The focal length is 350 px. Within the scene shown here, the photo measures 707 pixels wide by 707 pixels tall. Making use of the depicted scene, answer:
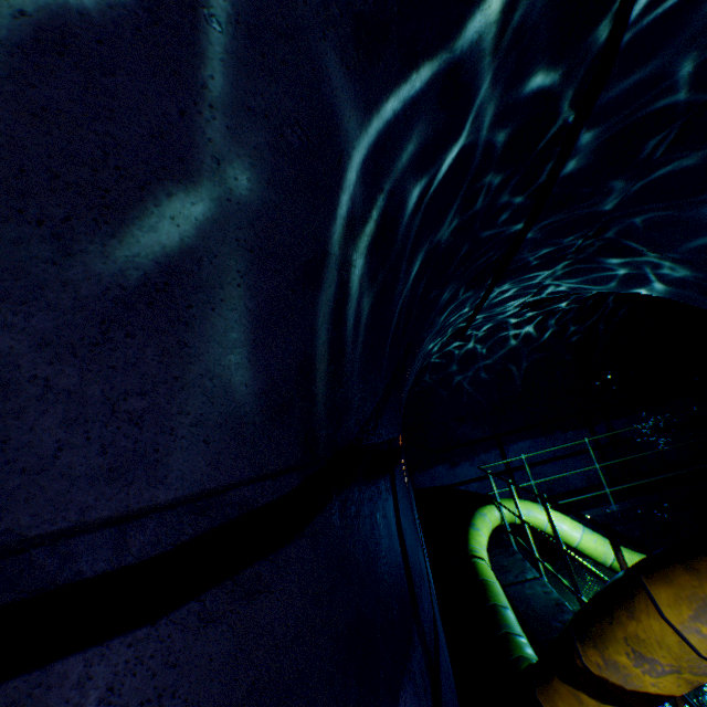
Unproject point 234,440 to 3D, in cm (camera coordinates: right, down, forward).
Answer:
(-31, 23, 93)

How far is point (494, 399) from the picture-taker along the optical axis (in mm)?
8445

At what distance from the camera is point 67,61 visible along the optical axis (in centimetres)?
64

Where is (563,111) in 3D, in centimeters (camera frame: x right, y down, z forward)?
(128, -148, 215)

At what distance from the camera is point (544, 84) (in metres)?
1.84

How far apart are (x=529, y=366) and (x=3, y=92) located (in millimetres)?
9002

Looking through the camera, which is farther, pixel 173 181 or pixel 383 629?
pixel 383 629

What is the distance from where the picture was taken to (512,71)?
1.59 m

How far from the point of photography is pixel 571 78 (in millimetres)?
1931

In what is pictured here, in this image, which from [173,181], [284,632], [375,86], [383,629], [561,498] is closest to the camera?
[173,181]

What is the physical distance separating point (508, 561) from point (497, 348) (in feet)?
13.9

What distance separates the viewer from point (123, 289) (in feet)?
2.47

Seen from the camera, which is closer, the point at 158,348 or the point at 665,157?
the point at 158,348

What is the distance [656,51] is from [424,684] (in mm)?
3320

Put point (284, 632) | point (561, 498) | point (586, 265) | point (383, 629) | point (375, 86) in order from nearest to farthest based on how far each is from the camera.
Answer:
point (284, 632)
point (375, 86)
point (383, 629)
point (586, 265)
point (561, 498)

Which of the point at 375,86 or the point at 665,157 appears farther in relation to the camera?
the point at 665,157

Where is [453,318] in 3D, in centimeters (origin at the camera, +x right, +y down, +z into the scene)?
(157, -55, 557)

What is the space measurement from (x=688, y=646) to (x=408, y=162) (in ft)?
7.32

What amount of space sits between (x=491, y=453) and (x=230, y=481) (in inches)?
334

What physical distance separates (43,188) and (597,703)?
2834 mm

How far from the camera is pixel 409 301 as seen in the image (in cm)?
222

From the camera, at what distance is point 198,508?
85cm

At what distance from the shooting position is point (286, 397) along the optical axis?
3.45 feet
